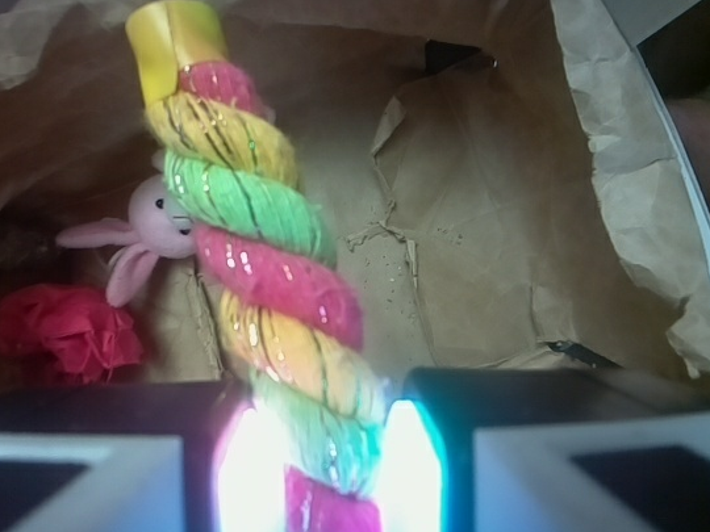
- the spot at pixel (34, 279) range from camera: 177 millimetres
- depth reading for the spot at pixel (350, 264): 223 millimetres
- distance from camera to the spot at pixel (378, 172): 215 millimetres
- the spot at pixel (556, 335) distance from viewpoint: 215 millimetres
- the spot at pixel (104, 255) camera range: 196 millimetres
- the spot at pixel (354, 188) distance from lens: 224 millimetres
- the spot at pixel (104, 255) distance from the spot at pixel (350, 264): 121 millimetres
- camera range to the spot at pixel (544, 288): 222 millimetres
